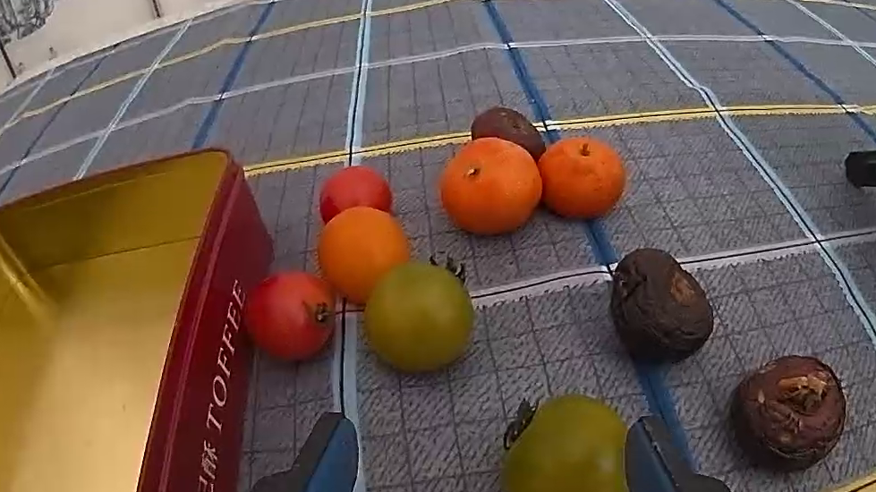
Q: In standard image coordinates, where y grows downward, which of the small orange at (363,241) or the green tomato at (419,318) has the smaller y value?
A. the small orange
B. the green tomato
A: A.
Q: After exchanging the two side halves of this picture, would the right half contain the dark wrinkled passion fruit at (662,314)?
A. no
B. yes
A: A.
Q: If you cut the photo vertically between the green tomato at (419,318) and the dark wrinkled passion fruit at (662,314), would the dark wrinkled passion fruit at (662,314) be on the right-hand piece?
A. no
B. yes
A: B.
